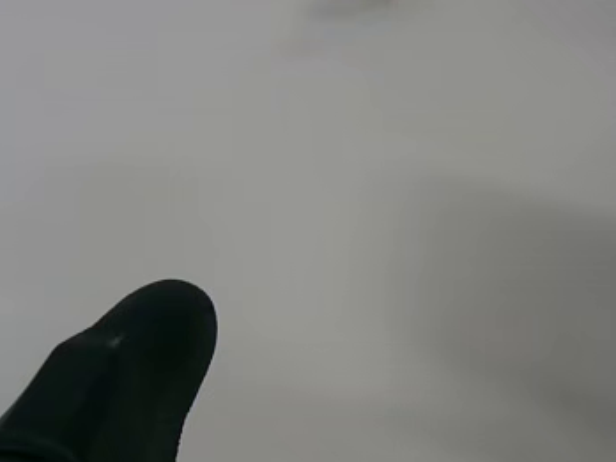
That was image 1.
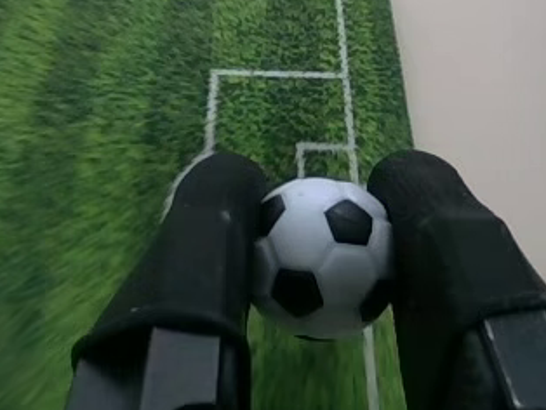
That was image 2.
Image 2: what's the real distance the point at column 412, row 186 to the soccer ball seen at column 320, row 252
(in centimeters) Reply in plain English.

I get 1.5cm.

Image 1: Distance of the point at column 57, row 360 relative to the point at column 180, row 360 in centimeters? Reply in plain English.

I'd say 1.9cm.

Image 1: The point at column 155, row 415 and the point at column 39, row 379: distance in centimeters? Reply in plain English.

It's about 1.4cm.

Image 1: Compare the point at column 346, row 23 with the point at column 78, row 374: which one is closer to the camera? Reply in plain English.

Should be the point at column 78, row 374.

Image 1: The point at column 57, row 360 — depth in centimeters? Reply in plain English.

Roughly 7.7cm.

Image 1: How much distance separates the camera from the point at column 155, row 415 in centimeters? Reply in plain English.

The point at column 155, row 415 sits about 8.3cm away.

